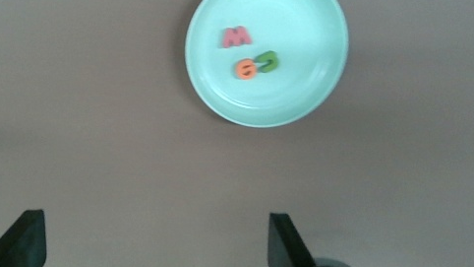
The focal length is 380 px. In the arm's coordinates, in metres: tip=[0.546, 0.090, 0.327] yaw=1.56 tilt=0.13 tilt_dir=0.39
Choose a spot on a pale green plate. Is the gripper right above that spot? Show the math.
Pale green plate: pixel (301, 12)
Spot straight below the gripper: (160, 68)
Offset right in the image ≈ 0.174 m
Offset up in the image ≈ 0.069 m
Image right, in the arm's axes = (cos(yaw), sin(yaw)) = (cos(1.56), sin(1.56)) = (0.011, 1.000)
Image up, in the arm's axes = (-sin(yaw), cos(yaw)) = (-1.000, 0.011)
Move = offset right × image right + offset up × image up = 0.174 × (0.011, 1.000) + 0.069 × (-1.000, 0.011) = (-0.067, 0.175) m
New position = tip + move = (0.546, 0.090) + (-0.067, 0.175) = (0.479, 0.265) m
Length of the move = √((-0.067)² + 0.175²) = 0.187 m
Lined up (within 0.02 m)? 0.187 ≥ 0.02, so no
